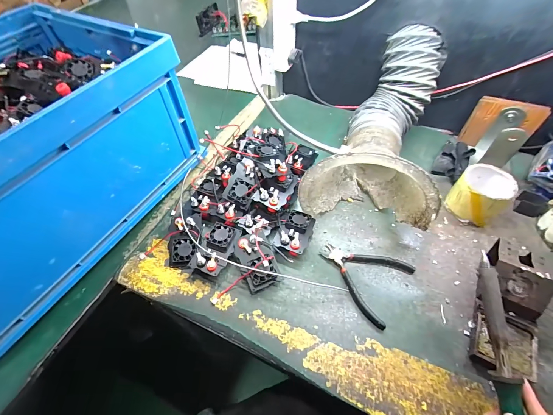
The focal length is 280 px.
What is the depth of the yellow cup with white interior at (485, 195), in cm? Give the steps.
Edges: (502, 169), (461, 221)
True size across the view: about 11.9 cm
Size in pixels = sqrt((502 - 461)^2 + (221 - 169)^2) = 66 px
Distance = focal length * true size / size in pixels = 280 * 11.9 / 66 = 50.5 cm
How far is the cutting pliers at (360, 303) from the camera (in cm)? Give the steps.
Edges: (326, 245), (384, 329)
True size across the view: about 16.8 cm
Size in pixels = sqrt((384 - 326)^2 + (329 - 245)^2) = 102 px
Distance = focal length * true size / size in pixels = 280 * 16.8 / 102 = 46.1 cm
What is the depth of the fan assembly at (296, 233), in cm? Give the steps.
Edges: (301, 212), (290, 252)
True size across the view: about 7.5 cm
Size in pixels = sqrt((301 - 290)^2 + (252 - 212)^2) = 41 px
Distance = focal length * true size / size in pixels = 280 * 7.5 / 41 = 51.2 cm
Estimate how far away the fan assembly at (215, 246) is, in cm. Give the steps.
Edges: (223, 223), (203, 273)
True size across the view: about 9.2 cm
Size in pixels = sqrt((223 - 203)^2 + (273 - 223)^2) = 54 px
Distance = focal length * true size / size in pixels = 280 * 9.2 / 54 = 47.7 cm
